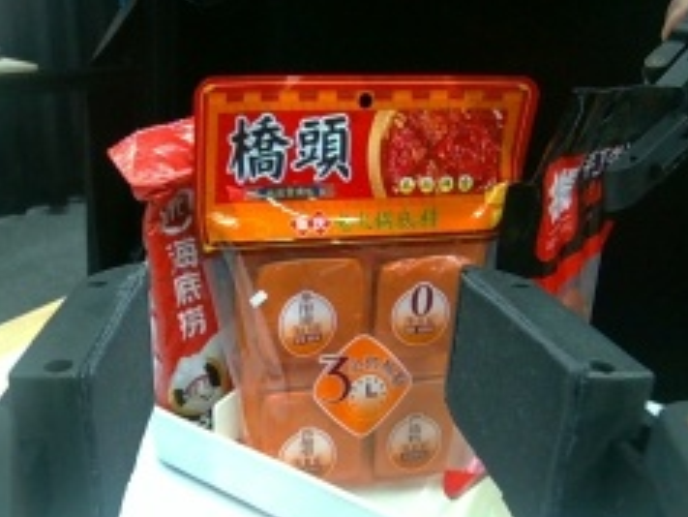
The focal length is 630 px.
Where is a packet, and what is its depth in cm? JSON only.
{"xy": [361, 167], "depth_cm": 33.2}
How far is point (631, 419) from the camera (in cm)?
7.7
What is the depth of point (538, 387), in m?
0.085
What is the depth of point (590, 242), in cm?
26.0
